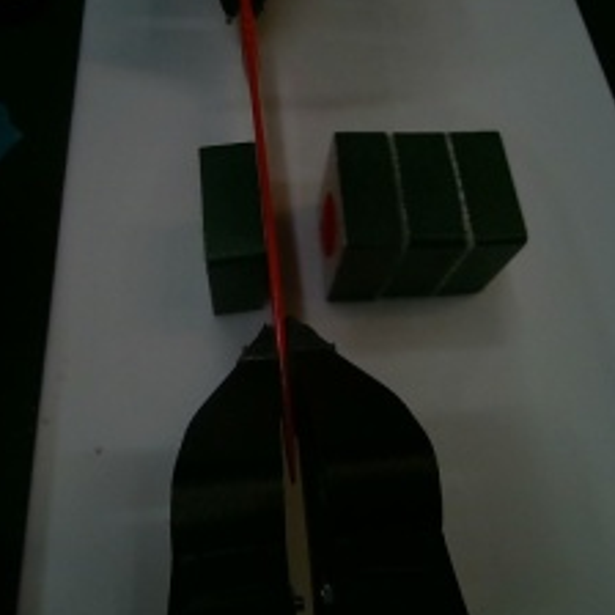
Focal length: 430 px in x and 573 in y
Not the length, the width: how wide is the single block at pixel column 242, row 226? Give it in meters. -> 0.019 meters
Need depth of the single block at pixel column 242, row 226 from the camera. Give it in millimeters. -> 146 millimeters
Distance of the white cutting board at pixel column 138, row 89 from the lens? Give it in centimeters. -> 21.4 centimeters
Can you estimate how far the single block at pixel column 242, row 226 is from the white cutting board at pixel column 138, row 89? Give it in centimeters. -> 10.7 centimeters
